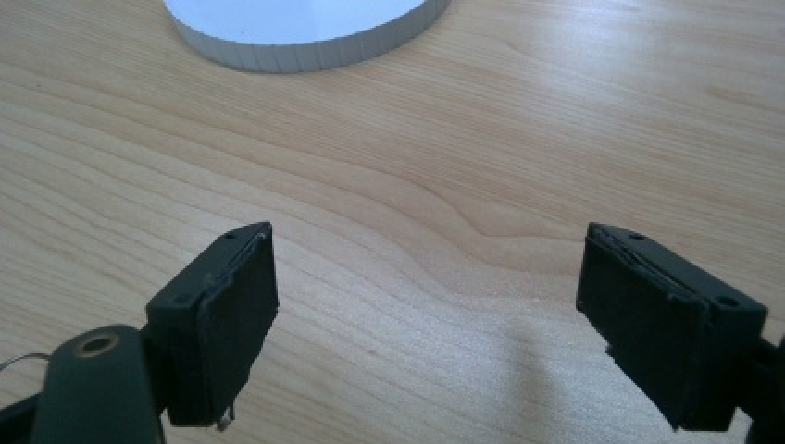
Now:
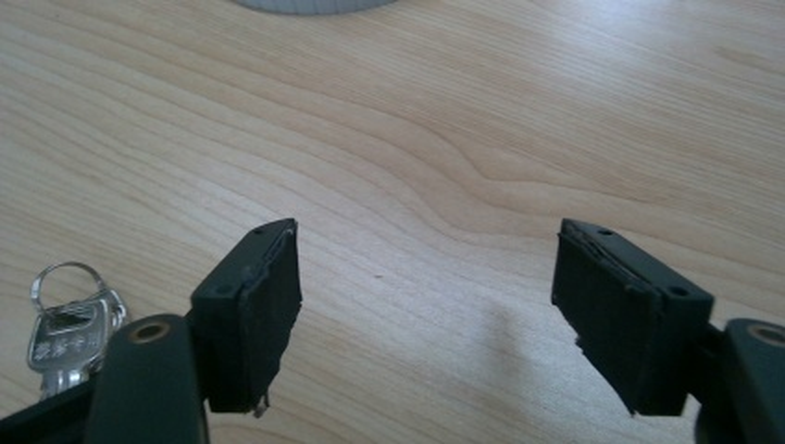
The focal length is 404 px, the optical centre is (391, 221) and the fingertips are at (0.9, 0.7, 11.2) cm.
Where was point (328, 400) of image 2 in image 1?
out of view
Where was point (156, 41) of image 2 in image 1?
[137, 106]
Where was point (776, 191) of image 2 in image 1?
out of view
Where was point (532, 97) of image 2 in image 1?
[525, 146]
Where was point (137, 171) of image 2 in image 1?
[113, 243]
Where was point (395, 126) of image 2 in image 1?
[384, 183]
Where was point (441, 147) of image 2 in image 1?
[433, 203]
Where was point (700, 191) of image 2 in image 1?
[711, 238]
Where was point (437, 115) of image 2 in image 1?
[428, 170]
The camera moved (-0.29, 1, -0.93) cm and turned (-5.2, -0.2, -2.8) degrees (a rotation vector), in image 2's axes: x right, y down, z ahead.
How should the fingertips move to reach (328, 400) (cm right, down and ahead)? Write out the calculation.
In image 1: out of view, so can't triangulate
Depth by eye ≈ 12.3 cm
Right of the camera = (x - centre x) × depth / focal length = (328 - 391) × 12.3 / 404 = -1.9 cm
Down from the camera = (y - centre y) × depth / focal length = (400 - 221) × 12.3 / 404 = 5.4 cm
From the fingertips = (right, down, depth) - fingertips = (-1.9, 5.4, 12.3) - (0.9, 0.7, 11.2) = (-2.8, 4.7, 1.1) cm
Between the fingers? no
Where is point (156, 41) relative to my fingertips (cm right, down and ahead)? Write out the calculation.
In image 1: (137, 106)
Lens distortion: small
Corrected for the turn = (137, 106) rotated by (5.2, 0.2, 2.8) degrees = (138, 53)
Disparity in x = 138 - 156 = -18 px
Pixels from centre = 138 - 391 = -253 px
Depth = (focal length × move right - pixels from centre × move ahead) / disparity = (404 × (-0.29) - (-253) × (-0.93)) / (-18) = (-117.16 - 235.29) / (-18) = -352.45 / (-18) = 19.6 cm
Right of the camera ≈ -11.6 cm
Down from the camera ≈ -8.8 cm
From the fingertips = (right, down, depth) - fingertips = (-11.6, -8.8, 19.6) - (0.9, 0.7, 11.2) = (-12.5, -9.5, 8.4) cm
Between the fingers? no
